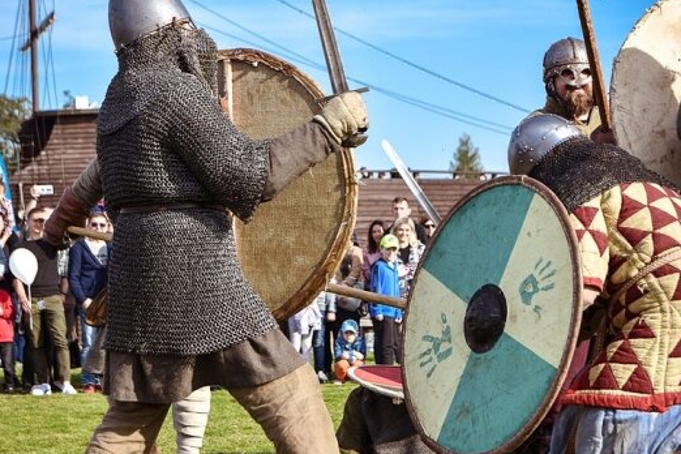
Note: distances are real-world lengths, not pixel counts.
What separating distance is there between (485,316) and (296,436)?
0.67m

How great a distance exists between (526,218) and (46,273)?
8.17 meters

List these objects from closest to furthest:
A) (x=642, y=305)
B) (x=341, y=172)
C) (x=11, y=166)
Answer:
(x=642, y=305), (x=341, y=172), (x=11, y=166)

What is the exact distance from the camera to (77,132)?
1195 inches

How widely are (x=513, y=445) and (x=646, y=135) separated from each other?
1.57 m

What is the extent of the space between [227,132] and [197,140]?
0.31ft

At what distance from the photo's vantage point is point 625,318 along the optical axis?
11.1 ft

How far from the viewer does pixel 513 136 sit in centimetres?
380

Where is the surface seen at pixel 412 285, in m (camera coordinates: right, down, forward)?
(0.23, 0.19, 3.77)

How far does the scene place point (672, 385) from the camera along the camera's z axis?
129 inches

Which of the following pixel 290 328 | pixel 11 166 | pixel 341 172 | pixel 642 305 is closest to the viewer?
pixel 642 305

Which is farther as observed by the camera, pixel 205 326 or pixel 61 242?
pixel 61 242

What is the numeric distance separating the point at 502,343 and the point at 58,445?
171 inches

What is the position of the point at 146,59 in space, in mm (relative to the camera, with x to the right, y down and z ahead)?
(-625, -541, 3725)

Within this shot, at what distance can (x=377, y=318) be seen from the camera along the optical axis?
36.3 feet

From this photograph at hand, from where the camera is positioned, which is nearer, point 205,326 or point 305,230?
point 205,326

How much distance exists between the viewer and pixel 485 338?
3.45 metres

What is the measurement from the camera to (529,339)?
3288mm

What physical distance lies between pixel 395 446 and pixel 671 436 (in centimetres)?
230

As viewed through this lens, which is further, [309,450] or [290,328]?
[290,328]

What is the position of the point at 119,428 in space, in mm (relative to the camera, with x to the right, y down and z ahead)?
(-681, 621, 3558)

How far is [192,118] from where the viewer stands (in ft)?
11.5

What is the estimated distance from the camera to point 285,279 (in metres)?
4.37
